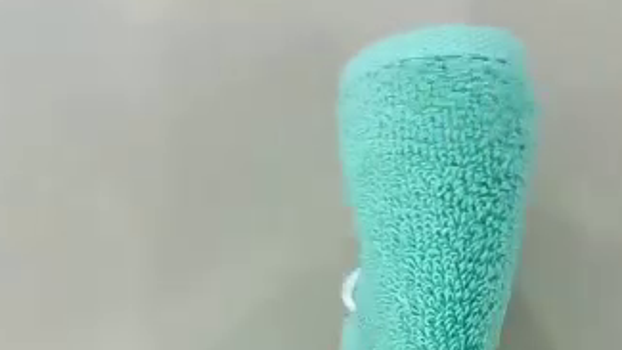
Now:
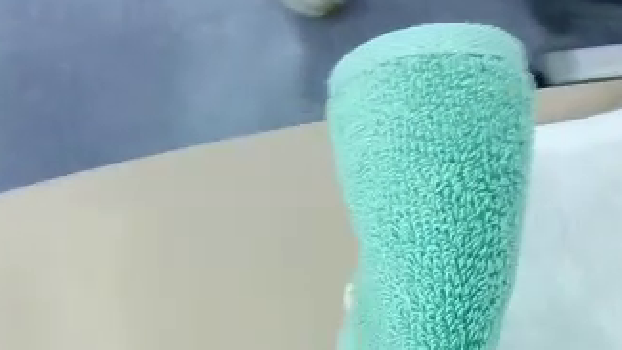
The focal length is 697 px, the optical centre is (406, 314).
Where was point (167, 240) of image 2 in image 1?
[603, 5]
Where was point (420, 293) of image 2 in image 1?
moved
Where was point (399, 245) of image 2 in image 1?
moved
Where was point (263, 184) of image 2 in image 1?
out of view
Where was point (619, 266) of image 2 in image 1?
out of view
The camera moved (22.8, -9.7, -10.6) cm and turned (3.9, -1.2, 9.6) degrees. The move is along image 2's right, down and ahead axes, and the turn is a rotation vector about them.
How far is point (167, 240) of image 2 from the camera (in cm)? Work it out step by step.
Same point in image 1: (603, 5)
Lens distortion: too large to triangulate
Depth by eye ≈ 41.9 cm
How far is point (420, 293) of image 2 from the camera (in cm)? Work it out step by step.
Same point in image 1: it moved, so can't triangulate
Depth by eye ≈ 13.3 cm
